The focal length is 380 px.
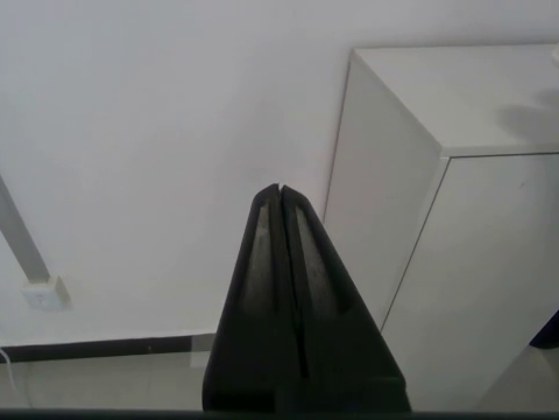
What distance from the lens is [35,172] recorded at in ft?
1.920

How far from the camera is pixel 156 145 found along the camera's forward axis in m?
0.589

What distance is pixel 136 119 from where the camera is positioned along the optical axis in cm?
55.8

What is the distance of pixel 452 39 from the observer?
22.23 inches

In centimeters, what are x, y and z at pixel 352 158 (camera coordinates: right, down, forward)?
(10.1, -7.3, 55.2)

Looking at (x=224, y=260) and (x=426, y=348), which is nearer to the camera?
(x=426, y=348)

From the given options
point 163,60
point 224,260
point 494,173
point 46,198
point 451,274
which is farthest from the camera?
point 224,260

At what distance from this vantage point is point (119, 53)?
49.7 centimetres

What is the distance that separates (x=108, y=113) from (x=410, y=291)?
0.472 meters

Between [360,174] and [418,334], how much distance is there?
0.223 metres

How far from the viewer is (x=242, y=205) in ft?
2.248

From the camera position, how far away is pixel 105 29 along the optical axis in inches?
18.77

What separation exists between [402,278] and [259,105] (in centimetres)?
32.2

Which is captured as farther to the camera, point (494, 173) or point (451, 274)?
point (451, 274)

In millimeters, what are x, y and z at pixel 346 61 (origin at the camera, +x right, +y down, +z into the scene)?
(93, -211, 553)

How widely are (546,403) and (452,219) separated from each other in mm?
718

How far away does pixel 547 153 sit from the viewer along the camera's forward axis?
1.119 feet

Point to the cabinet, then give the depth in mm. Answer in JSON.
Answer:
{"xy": [425, 198], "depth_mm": 360}
